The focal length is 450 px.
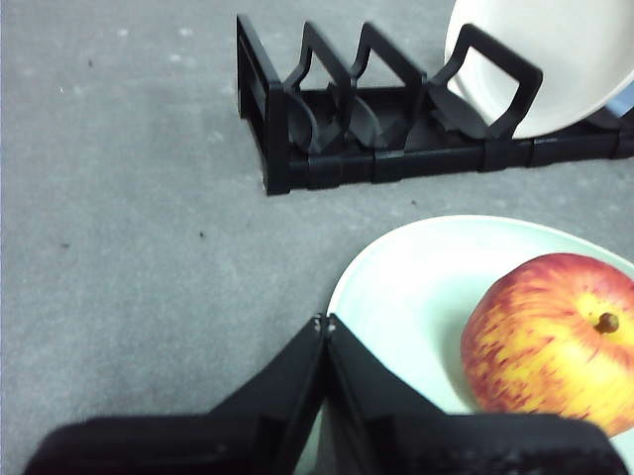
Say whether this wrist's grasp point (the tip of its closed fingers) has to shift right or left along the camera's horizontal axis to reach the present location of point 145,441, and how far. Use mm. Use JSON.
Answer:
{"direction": "left", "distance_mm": 21}

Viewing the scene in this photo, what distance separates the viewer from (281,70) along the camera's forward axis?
1.492 ft

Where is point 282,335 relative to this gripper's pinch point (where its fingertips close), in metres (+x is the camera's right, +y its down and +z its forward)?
(-0.021, 0.022, 0.093)

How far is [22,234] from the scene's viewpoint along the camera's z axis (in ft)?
0.839

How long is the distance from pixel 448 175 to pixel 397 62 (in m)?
0.092

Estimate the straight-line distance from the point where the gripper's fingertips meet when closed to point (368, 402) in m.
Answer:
0.051

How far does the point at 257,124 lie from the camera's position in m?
0.335

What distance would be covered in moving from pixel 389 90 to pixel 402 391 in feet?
1.184

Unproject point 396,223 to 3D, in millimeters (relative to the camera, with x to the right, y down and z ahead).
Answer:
(48, -10, 300)

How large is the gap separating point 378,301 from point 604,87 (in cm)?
21.6

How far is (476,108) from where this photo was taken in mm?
386

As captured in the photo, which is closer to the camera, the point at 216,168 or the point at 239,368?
the point at 239,368

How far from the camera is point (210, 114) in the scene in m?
0.375

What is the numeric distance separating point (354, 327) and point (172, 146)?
0.204 m

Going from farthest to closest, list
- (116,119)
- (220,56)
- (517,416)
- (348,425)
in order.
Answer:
(220,56)
(116,119)
(348,425)
(517,416)

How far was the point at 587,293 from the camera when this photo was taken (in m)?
0.171

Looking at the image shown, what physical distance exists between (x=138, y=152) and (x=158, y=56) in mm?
171

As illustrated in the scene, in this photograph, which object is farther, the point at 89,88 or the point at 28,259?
the point at 89,88

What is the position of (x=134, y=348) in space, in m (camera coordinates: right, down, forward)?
(-0.089, 0.052, 0.212)

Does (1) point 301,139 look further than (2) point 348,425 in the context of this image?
Yes

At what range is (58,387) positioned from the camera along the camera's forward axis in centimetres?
19.5

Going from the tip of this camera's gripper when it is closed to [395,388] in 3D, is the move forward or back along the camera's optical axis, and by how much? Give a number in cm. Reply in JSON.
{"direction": "back", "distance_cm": 4.5}

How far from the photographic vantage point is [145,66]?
1.398 feet

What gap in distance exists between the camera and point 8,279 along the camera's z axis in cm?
23.3

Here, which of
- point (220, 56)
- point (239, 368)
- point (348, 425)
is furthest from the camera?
point (220, 56)

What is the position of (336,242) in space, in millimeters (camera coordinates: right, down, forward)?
(7, 3, 279)

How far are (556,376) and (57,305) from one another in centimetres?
22.4
